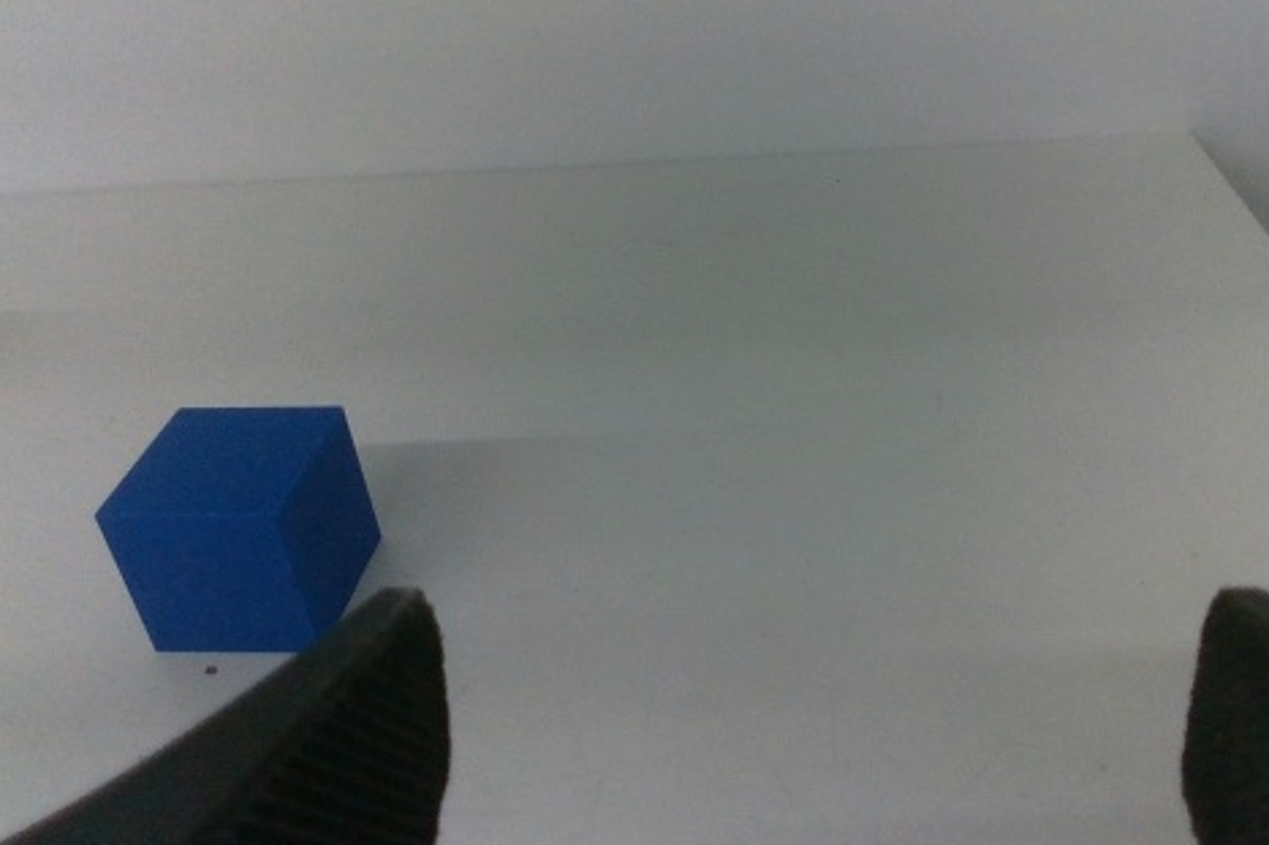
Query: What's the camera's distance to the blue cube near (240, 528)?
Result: 12.5in
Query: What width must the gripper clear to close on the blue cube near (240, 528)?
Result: 3.0in
